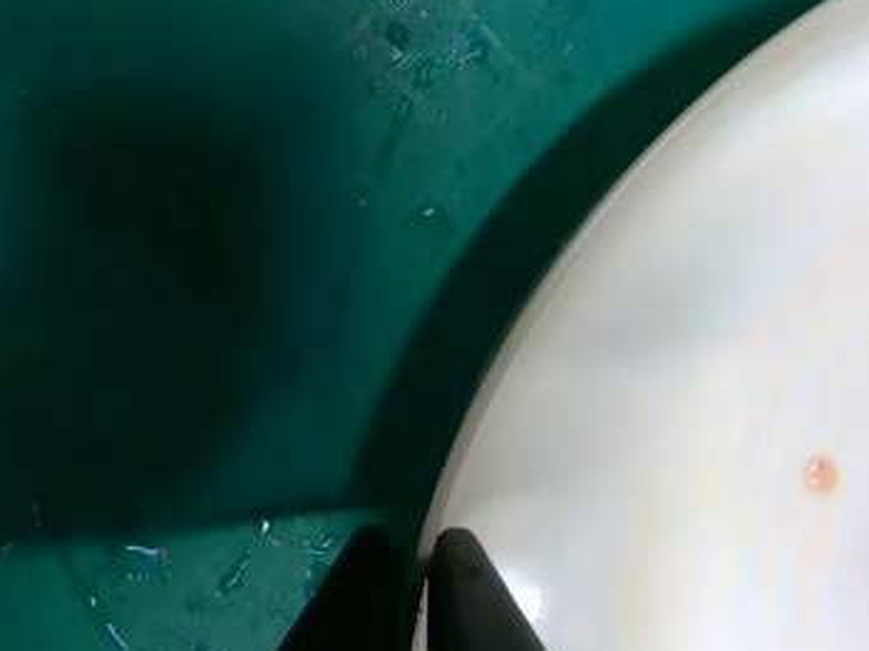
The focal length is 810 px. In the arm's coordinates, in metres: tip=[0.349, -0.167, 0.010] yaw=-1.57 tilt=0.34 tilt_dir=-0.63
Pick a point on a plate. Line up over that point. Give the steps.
Plate: at (857, 304)
Where the gripper would land: (386, 512)
Error right in the image ≈ 0.068 m
Error up in the image ≈ 0.027 m
Image right, in the arm's axes = (cos(yaw), sin(yaw)) = (cos(-1.57), sin(-1.57)) = (0.001, -1.000)
Image up, in the arm's axes = (-sin(yaw), cos(yaw)) = (1.000, 0.001)
Move = error right × image right + error up × image up = 0.068 × (0.001, -1.000) + 0.027 × (1.000, 0.001) = (0.027, -0.068) m
New position = tip + move = (0.349, -0.167) + (0.027, -0.068) = (0.376, -0.235) m
Length of the move = √(0.027² + (-0.068)²) = 0.073 m
Lined up before the move (within 0.02 m)? 0.073 ≥ 0.02, so no
